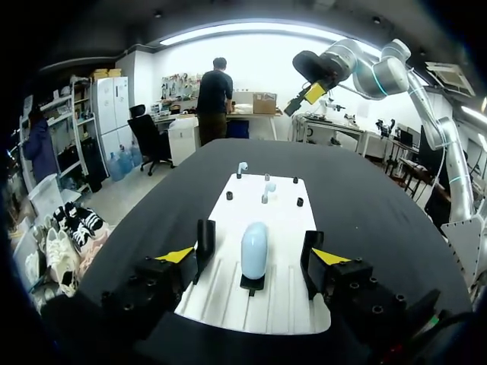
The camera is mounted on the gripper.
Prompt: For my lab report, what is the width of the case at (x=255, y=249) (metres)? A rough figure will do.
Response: It measures about 0.02 m.

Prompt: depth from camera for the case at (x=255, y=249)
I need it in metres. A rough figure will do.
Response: About 0.12 m from the camera.

